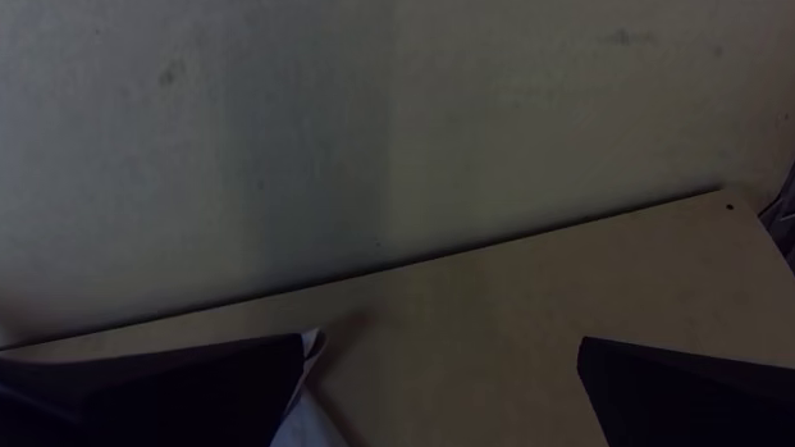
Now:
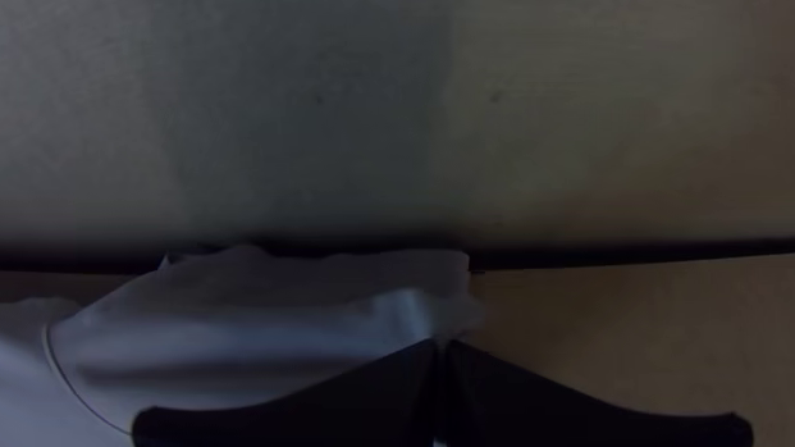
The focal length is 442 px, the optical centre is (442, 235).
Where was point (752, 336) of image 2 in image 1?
[568, 275]
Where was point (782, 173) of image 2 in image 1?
[553, 164]
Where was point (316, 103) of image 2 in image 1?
[268, 187]
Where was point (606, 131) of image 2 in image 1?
[411, 171]
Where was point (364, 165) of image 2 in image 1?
[299, 218]
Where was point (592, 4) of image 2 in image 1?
[368, 115]
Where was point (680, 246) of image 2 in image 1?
[511, 234]
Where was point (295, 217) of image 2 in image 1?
[270, 258]
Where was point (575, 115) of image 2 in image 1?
[390, 168]
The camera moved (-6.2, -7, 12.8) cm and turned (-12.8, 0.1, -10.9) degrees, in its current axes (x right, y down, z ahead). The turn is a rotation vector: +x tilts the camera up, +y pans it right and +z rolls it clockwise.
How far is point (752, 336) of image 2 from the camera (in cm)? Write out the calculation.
In image 1: (568, 275)
Lens distortion: too large to triangulate
Estimated depth ≈ 16.9 cm
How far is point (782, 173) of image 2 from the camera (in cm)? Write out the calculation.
In image 1: (553, 164)
Lens distortion: too large to triangulate
Estimated depth ≈ 15.2 cm
